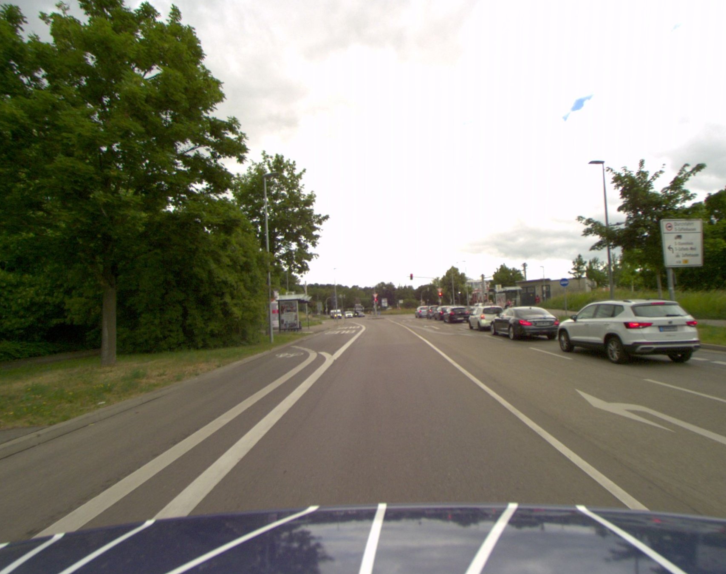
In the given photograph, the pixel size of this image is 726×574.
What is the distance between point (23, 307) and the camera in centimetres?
1707

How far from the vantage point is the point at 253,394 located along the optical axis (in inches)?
315

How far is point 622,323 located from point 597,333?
2.94ft

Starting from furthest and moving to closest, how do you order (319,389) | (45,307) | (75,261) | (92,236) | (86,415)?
(45,307) > (75,261) > (92,236) > (319,389) > (86,415)

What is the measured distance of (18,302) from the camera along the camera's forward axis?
1693 cm

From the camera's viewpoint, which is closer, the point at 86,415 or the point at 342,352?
the point at 86,415

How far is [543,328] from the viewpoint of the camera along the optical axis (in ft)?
49.5

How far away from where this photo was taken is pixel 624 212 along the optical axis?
50.1 ft

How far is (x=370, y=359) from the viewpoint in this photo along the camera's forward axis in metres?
12.3

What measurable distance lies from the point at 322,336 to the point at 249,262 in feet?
33.5

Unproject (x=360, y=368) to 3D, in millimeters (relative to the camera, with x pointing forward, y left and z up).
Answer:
(10698, 31, -2282)

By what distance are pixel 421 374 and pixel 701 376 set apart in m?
6.16

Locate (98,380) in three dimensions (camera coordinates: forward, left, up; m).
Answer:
(8.97, 5.94, -2.13)

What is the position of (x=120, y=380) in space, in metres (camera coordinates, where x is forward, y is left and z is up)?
(8.99, 5.49, -2.13)

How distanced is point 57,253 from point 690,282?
1618 inches

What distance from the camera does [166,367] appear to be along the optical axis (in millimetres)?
10688

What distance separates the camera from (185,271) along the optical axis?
1505cm

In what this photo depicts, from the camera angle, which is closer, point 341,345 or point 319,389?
point 319,389

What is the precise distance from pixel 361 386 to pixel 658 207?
14665mm

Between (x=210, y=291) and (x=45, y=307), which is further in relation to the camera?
(x=45, y=307)

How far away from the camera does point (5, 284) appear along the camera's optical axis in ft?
57.5

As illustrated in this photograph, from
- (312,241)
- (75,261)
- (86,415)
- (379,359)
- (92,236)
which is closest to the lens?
(86,415)

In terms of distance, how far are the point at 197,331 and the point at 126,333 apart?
234cm
